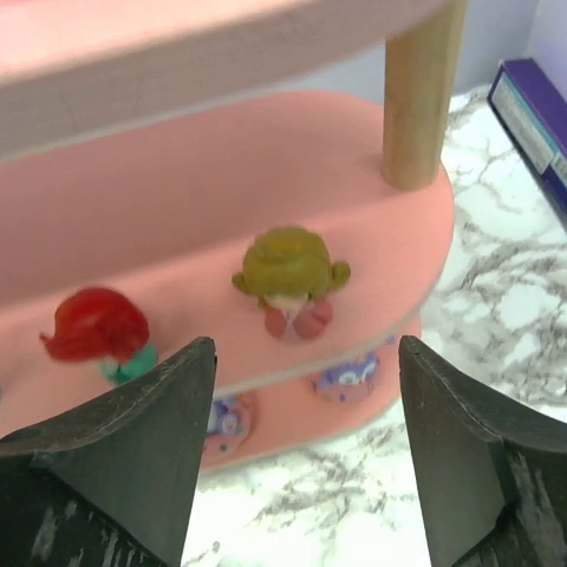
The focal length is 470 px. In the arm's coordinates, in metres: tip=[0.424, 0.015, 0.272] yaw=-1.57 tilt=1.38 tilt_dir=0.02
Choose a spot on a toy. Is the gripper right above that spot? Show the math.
Toy: at (291, 272)
Where the gripper would land: (350, 465)
Gap right in the image ≈ -0.008 m
Gap up in the image ≈ 0.036 m
Image right, in the arm's axes = (cos(yaw), sin(yaw)) = (cos(-1.57), sin(-1.57)) = (0.001, -1.000)
Image up, in the arm's axes = (-sin(yaw), cos(yaw)) = (1.000, 0.001)
Move = gap right * image right + gap up * image up = -0.008 * (0.001, -1.000) + 0.036 * (1.000, 0.001) = (0.036, 0.008) m
Target = tip + move = (0.424, 0.015) + (0.036, 0.008) = (0.460, 0.023) m
Length of the move = sqrt(0.036^2 + 0.008^2) = 0.037 m
Lined up (within 0.02 m)? 0.037 >= 0.02, so no
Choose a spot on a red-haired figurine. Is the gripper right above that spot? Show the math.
Red-haired figurine: at (102, 327)
Where the gripper would land: (350, 465)
Gap right in the image ≈ -0.080 m
Gap up in the image ≈ 0.017 m
Image right, in the arm's axes = (cos(yaw), sin(yaw)) = (cos(-1.57), sin(-1.57)) = (0.001, -1.000)
Image up, in the arm's axes = (-sin(yaw), cos(yaw)) = (1.000, 0.001)
Move = gap right * image right + gap up * image up = -0.080 * (0.001, -1.000) + 0.017 * (1.000, 0.001) = (0.017, 0.080) m
Target = tip + move = (0.424, 0.015) + (0.017, 0.080) = (0.441, 0.095) m
Length of the move = sqrt(0.017^2 + 0.080^2) = 0.082 m
Lined up (within 0.02 m)? 0.082 >= 0.02, so no
